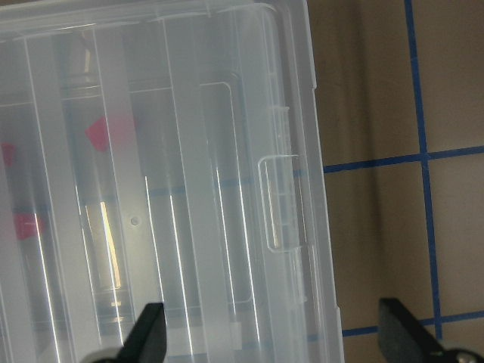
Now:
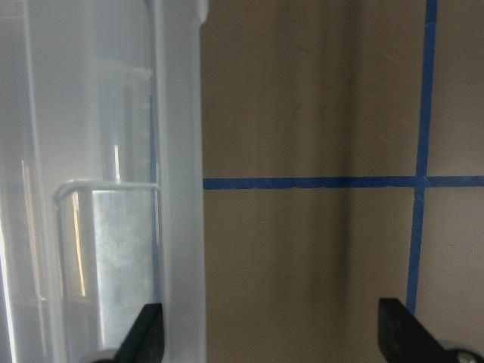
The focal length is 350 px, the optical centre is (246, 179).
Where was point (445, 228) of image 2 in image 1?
[445, 185]
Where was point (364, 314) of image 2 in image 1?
[401, 251]
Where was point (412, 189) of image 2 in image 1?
[419, 162]
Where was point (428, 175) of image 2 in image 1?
[428, 151]
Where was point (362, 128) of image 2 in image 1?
[380, 127]
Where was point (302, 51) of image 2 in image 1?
[336, 85]
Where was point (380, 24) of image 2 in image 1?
[382, 62]
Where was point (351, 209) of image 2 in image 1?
[381, 180]
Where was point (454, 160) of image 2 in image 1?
[444, 140]
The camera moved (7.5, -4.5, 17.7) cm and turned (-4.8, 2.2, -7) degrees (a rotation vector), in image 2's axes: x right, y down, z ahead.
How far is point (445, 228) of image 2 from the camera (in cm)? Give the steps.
In image 1: (445, 185)
Lens distortion: small
With the camera's turn undone = (445, 185) rotated by (4.8, -2.2, 7) degrees = (427, 179)
Parallax in y = 179 - 228 = -49 px
Pixels from centre = 179 - 179 = 0 px
Depth = (focal length * move down - pixels from centre * move ahead) / parallax = (350 * (-4.5) - 0 * 17.7) / (-49) = (-1575 - 0) / (-49) = -1575 / (-49) = 32.1 cm
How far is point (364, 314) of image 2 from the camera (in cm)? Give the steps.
In image 1: (401, 251)
Lens distortion: small
With the camera's turn undone = (401, 251) rotated by (4.8, -2.2, 7) degrees = (375, 237)
Parallax in y = 237 - 314 = -77 px
Pixels from centre = 237 - 179 = 58 px
Depth = (focal length * move down - pixels from centre * move ahead) / parallax = (350 * (-4.5) - 58 * 17.7) / (-77) = (-1575 - 1026.6) / (-77) = -2601.6 / (-77) = 33.8 cm
